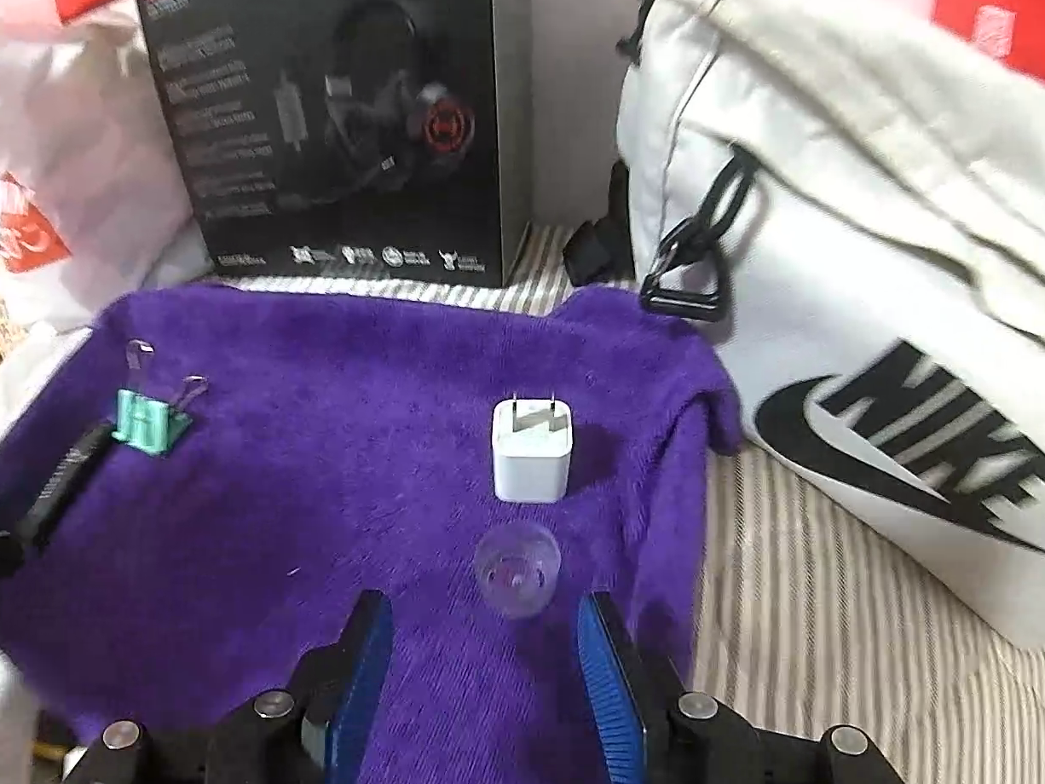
Q: Drawing a vertical divider line midway between the white charger plug at (533, 455) and the clip at (147, 420), which side of it is the clip at (147, 420) on, right or left?
A: left
Q: Were the clip at (147, 420) swapped with the white charger plug at (533, 455), would the clip at (147, 420) move toward the left side of the frame?
A: no
